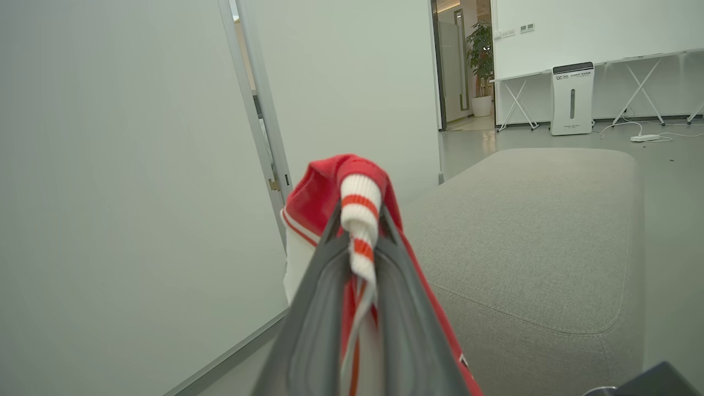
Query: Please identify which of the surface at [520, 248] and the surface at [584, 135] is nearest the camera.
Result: the surface at [520, 248]
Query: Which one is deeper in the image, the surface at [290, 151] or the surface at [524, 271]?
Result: the surface at [290, 151]
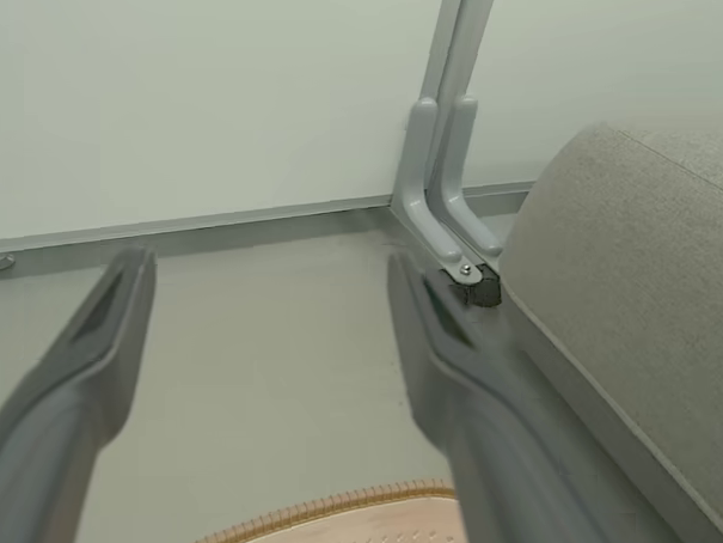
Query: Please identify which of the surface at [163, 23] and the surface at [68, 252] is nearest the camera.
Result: the surface at [163, 23]
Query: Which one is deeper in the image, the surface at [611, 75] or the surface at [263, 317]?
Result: the surface at [611, 75]
